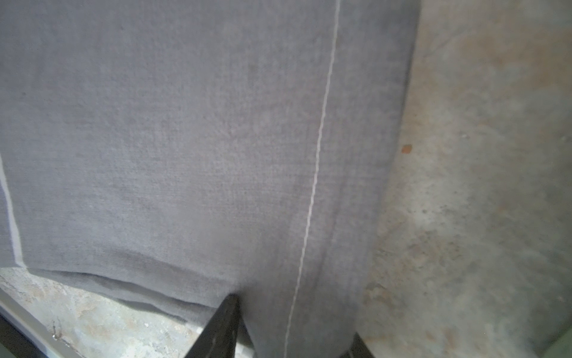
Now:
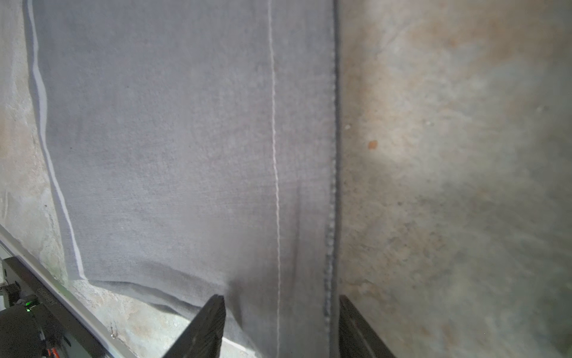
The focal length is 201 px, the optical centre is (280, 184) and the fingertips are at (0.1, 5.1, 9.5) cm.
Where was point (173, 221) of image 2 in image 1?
[165, 204]
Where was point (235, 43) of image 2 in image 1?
[293, 2]
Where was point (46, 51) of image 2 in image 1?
out of view
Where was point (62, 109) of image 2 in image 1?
[13, 40]
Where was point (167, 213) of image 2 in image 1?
[159, 194]
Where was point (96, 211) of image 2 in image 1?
[53, 181]
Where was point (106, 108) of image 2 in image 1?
[84, 50]
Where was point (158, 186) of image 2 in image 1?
[151, 160]
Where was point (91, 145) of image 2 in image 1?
[58, 95]
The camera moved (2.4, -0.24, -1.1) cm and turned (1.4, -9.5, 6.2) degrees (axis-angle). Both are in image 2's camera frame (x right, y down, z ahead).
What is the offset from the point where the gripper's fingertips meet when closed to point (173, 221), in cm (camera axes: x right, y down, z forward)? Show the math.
Match in image 1: (165, 204)
Lens distortion: small
Without the rotation = (165, 204) rotated by (-1.4, 9.5, -6.2) degrees = (208, 217)
Disparity in x = 208 - 173 = 35 px
Pixels from centre = 208 - 280 = -72 px
Depth = (focal length * move right - pixels from centre * move ahead) / disparity = (201 * 2.4 - (-72) * (-1.1)) / 35 = (482.4 - 79.2) / 35 = 403.2 / 35 = 11.5 cm
Right of the camera = (x - centre x) * depth / focal length = (173 - 280) * 11.5 / 201 = -6.1 cm
Down from the camera = (y - centre y) * depth / focal length = (221 - 184) * 11.5 / 201 = 2.1 cm
From the fingertips = (right, down, depth) - fingertips = (-6.1, 2.1, 11.5) - (0.1, 5.1, 9.5) = (-6.2, -3.0, 2.0) cm
Would the fingertips close on that exact spot? no
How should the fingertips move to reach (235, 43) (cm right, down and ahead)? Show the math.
Match in image 1: (293, 2)
Lens distortion: small
Without the rotation = (293, 2) rotated by (-1.4, 9.5, -6.2) degrees = (307, 6)
Disparity in x = 307 - 235 = 72 px
Pixels from centre = 307 - 280 = 27 px
Depth = (focal length * move right - pixels from centre * move ahead) / disparity = (201 * 2.4 - 27 * (-1.1)) / 72 = (482.4 - (-29.7)) / 72 = 512.1 / 72 = 7.1 cm
Right of the camera: about -1.6 cm
Down from the camera: about -4.7 cm
From the fingertips = (right, down, depth) - fingertips = (-1.6, -4.7, 7.1) - (0.1, 5.1, 9.5) = (-1.7, -9.8, -2.4) cm
Would the fingertips close on that exact spot? no
